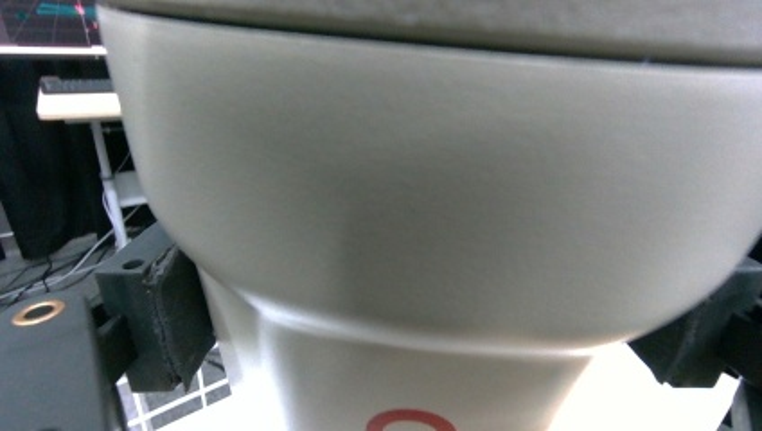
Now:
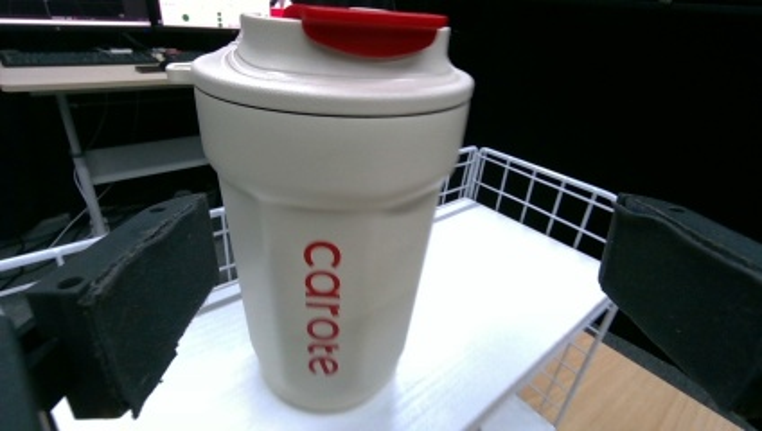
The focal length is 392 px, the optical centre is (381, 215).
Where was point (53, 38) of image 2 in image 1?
[91, 66]
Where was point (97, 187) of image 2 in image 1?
[124, 209]
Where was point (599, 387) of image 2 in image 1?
out of view
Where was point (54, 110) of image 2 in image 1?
[88, 134]
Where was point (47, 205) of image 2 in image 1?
[76, 226]
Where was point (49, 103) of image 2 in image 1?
[83, 127]
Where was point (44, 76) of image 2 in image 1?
[79, 103]
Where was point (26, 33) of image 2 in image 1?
[66, 62]
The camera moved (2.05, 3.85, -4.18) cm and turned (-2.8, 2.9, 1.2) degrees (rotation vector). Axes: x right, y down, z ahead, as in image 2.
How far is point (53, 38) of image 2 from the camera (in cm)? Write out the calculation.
Match in image 1: (91, 66)
Lens distortion: small
Without the rotation = (91, 66) rotated by (2.8, -2.9, -1.2) degrees = (49, 44)
Shift in y = 44 - 38 = 6 px, too small to triangulate
Depth ≈ 138.0 cm
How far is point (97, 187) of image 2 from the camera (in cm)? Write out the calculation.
Match in image 1: (124, 209)
Lens distortion: small
Without the rotation = (124, 209) rotated by (2.8, -2.9, -1.2) degrees = (94, 195)
Shift in y = 195 - 187 = 8 px, too small to triangulate
Depth ≈ 175.4 cm
